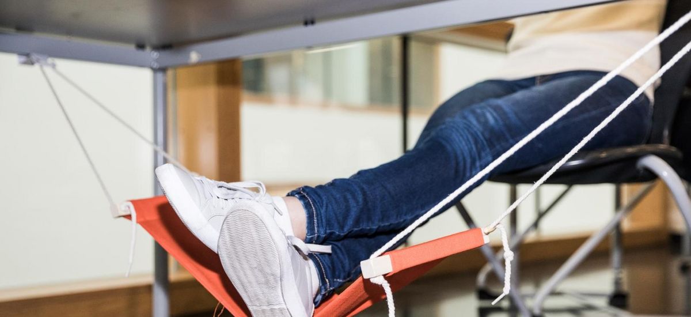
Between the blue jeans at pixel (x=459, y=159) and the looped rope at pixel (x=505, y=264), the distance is 31 centimetres.
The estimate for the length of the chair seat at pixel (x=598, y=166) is 41 centimetres.
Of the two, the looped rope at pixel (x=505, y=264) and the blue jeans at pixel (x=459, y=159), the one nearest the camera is the looped rope.
